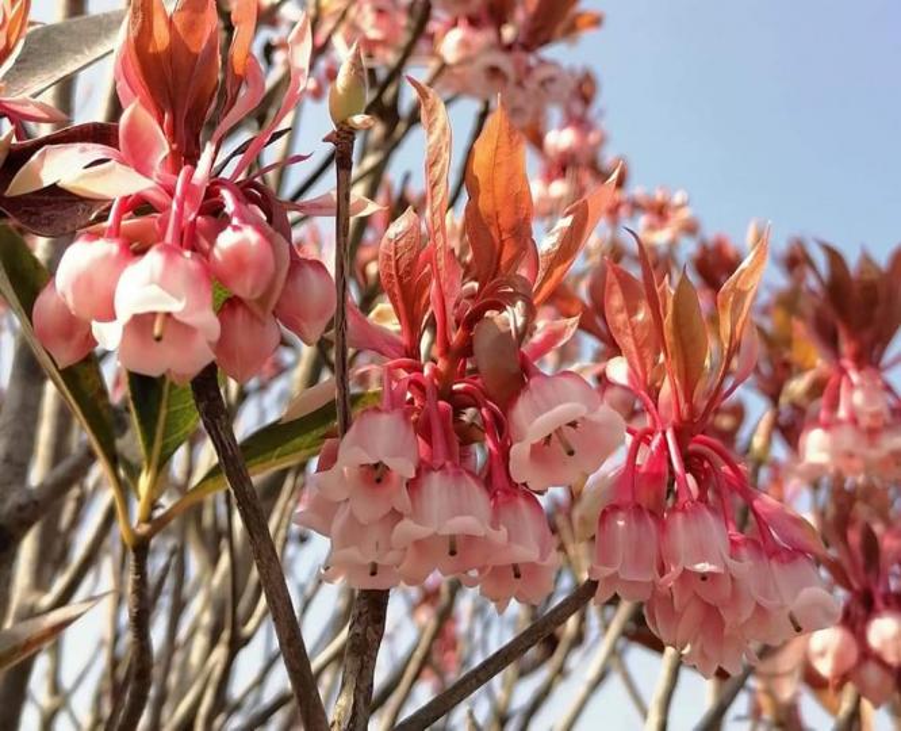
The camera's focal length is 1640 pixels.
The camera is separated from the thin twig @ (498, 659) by 6.2 in.
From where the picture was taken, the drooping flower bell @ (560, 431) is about 6.4 in away.
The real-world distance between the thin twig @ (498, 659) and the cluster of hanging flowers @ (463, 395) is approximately 1.0 in.
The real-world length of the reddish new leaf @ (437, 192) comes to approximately 0.9 in.
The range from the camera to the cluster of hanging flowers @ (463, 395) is 6.4 in.
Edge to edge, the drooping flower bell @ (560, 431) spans 0.4 in.
